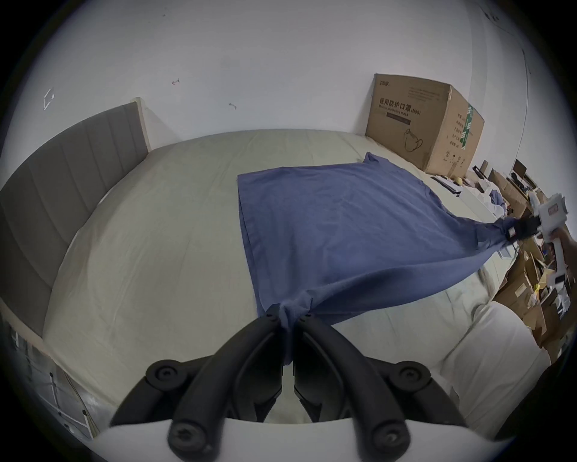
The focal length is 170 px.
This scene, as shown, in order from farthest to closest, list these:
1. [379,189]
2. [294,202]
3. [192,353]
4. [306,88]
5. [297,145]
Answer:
[306,88] → [297,145] → [379,189] → [294,202] → [192,353]

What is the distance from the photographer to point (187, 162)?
55.2 centimetres

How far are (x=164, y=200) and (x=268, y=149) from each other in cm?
42.5

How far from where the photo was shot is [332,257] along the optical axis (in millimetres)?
260

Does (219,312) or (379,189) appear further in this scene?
(379,189)

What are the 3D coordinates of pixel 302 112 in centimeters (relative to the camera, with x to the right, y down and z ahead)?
(8.4, -74.8, 89.6)

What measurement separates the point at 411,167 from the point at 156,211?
100.7 centimetres

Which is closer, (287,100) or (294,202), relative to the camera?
(294,202)

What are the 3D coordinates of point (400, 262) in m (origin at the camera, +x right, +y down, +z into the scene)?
(0.194, 0.053, 0.253)

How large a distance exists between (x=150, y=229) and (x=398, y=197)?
24.21 inches

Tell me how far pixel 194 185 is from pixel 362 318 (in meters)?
0.490

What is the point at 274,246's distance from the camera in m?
0.278

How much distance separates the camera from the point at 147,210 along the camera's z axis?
34.4 centimetres

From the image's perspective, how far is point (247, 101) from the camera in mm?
785

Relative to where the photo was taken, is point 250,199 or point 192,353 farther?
point 250,199

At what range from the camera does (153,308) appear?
7.32 inches

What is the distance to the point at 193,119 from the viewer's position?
0.774 metres

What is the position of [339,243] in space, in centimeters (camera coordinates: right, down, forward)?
(8.5, 2.0, 27.9)

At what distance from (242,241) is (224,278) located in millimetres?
74

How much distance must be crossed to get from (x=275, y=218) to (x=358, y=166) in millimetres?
370

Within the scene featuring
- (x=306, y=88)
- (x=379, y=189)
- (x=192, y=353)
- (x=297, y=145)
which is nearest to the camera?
(x=192, y=353)

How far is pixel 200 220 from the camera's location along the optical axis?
1.053 ft

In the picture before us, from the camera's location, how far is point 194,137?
85.2cm
